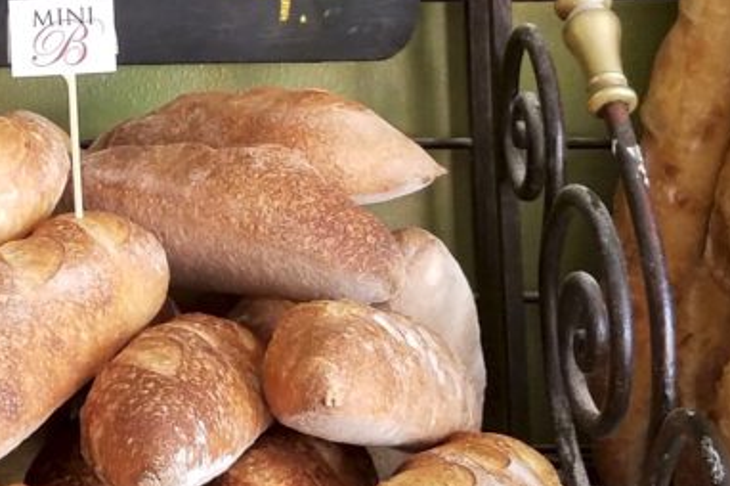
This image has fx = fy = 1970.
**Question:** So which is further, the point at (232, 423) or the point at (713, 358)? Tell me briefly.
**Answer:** The point at (713, 358) lies farther out.

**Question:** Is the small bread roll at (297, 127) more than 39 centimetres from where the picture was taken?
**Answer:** Yes.

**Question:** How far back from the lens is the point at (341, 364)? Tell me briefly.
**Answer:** 79.2 centimetres.

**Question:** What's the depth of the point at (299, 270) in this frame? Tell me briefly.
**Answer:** Approximately 87.9 centimetres.

